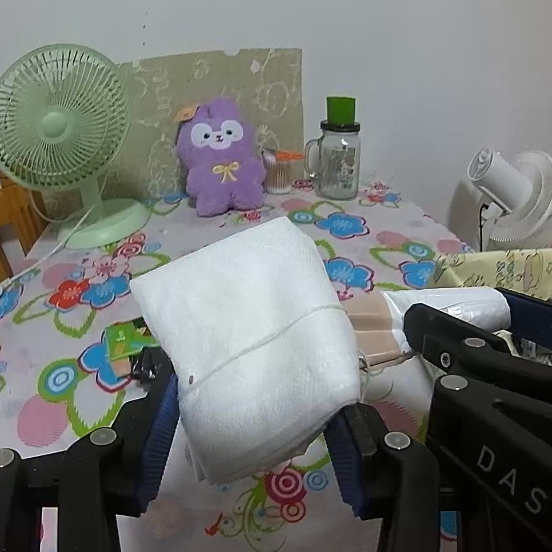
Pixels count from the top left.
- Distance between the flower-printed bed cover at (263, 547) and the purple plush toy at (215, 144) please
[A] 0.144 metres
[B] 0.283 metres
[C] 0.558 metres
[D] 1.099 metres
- C
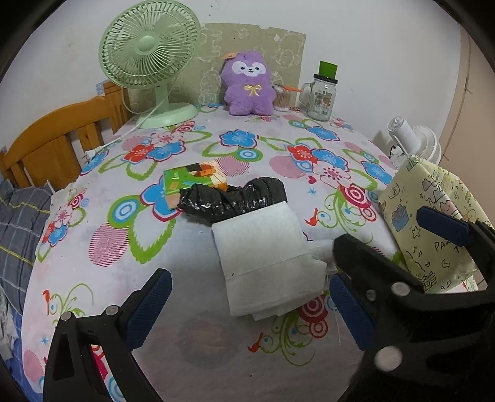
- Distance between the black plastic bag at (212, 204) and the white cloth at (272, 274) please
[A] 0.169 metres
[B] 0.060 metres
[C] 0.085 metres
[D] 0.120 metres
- C
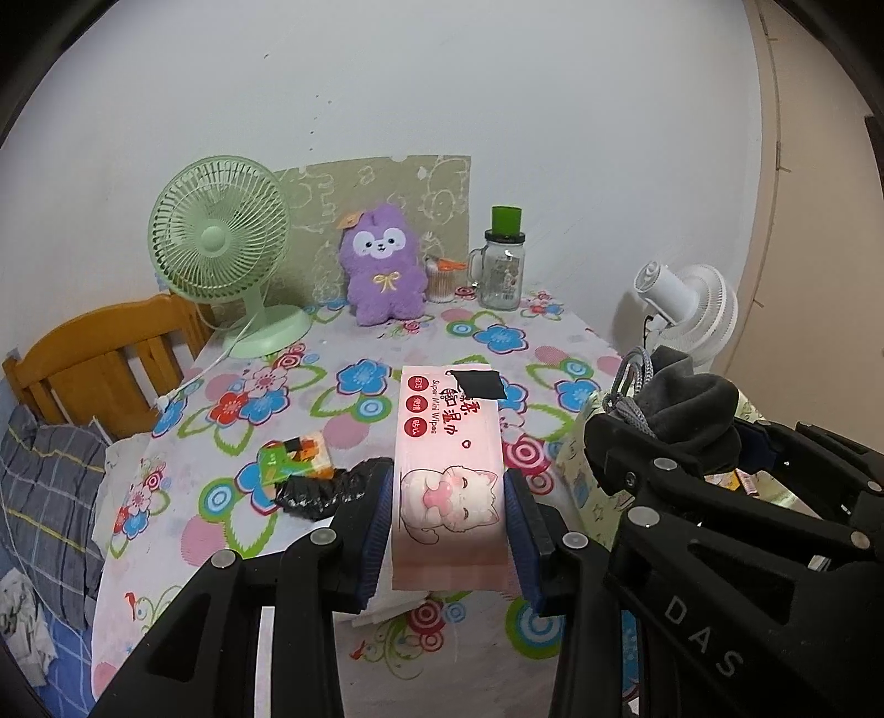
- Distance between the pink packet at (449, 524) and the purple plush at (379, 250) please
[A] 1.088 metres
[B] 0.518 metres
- B
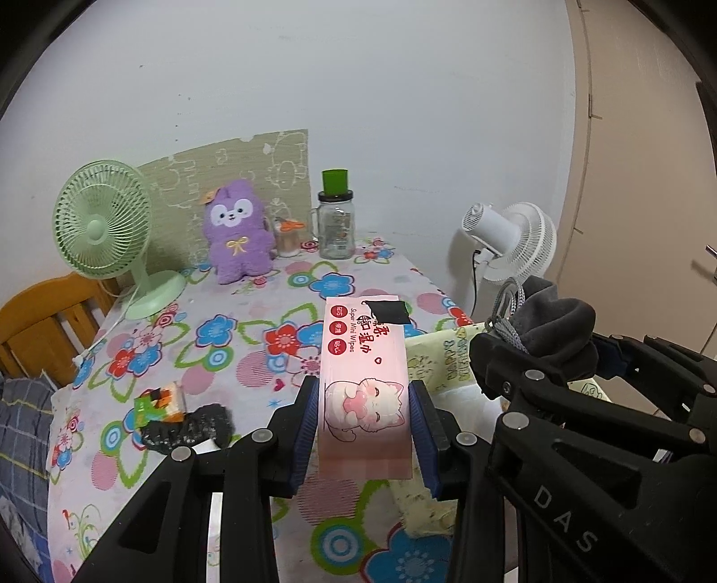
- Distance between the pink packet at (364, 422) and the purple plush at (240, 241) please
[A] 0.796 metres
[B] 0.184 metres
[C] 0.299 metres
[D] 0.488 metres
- D
